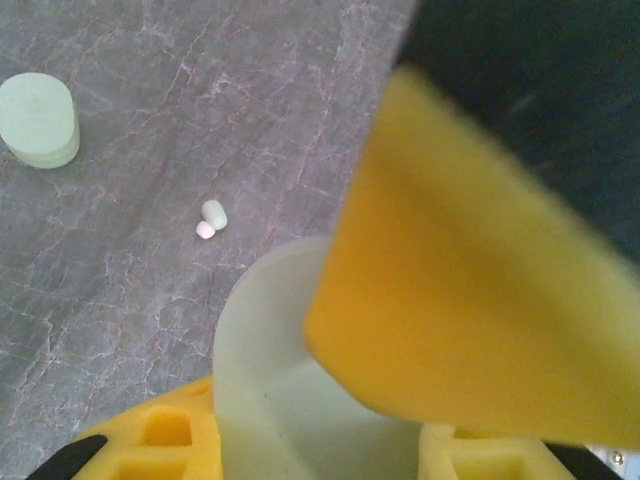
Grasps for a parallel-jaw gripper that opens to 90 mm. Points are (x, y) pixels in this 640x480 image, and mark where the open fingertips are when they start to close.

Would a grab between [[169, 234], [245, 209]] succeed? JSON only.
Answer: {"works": true}

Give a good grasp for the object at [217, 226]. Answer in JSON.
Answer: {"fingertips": [[183, 216], [240, 227]]}

